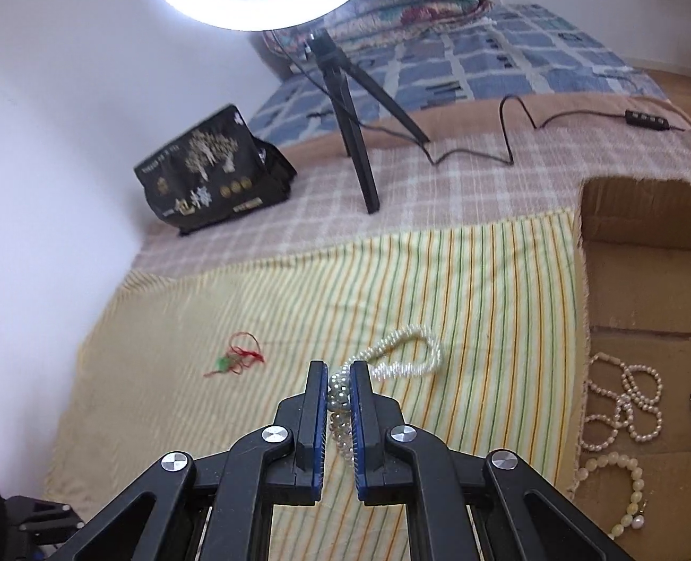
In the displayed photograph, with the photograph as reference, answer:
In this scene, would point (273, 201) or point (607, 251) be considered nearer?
point (607, 251)

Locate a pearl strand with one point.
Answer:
[625, 401]

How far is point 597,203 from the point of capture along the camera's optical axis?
18.3 cm

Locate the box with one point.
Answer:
(663, 247)

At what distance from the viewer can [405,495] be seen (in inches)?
2.58

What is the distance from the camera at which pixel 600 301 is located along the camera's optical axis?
0.180 m

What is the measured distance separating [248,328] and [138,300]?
0.265 m

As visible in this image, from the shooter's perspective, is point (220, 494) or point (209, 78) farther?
point (209, 78)

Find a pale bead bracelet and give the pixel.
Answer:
(620, 490)

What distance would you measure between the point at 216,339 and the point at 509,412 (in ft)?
0.927

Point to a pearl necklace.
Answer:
(406, 354)

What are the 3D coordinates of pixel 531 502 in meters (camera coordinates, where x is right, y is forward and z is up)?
(0.042, 0.052, -0.049)

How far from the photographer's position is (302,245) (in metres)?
0.356

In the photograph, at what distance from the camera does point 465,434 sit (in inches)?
7.11

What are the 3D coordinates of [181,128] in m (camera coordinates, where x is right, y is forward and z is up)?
(-0.390, 0.650, 0.368)

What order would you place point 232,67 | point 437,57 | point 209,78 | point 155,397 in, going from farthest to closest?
1. point 232,67
2. point 209,78
3. point 437,57
4. point 155,397

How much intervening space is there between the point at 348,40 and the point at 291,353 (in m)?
0.992

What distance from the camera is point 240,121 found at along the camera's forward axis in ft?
1.180

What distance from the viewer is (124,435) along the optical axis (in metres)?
0.295

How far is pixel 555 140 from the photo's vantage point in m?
0.294

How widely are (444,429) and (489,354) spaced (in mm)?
59
